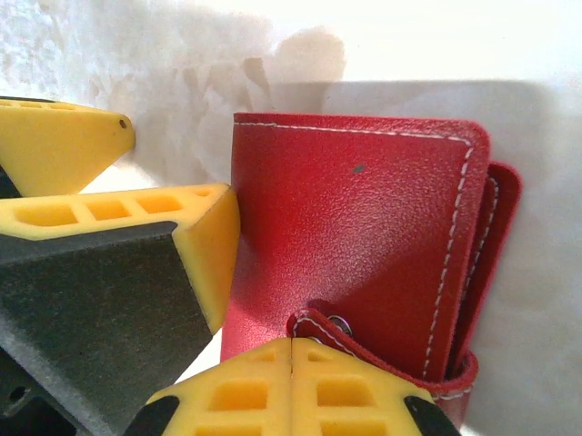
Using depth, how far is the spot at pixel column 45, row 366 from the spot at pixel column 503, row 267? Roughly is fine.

4 inches.

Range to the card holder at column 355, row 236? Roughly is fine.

3 inches.

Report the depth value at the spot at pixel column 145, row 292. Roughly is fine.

3 inches.

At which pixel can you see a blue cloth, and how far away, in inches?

I can't find the blue cloth in this picture.

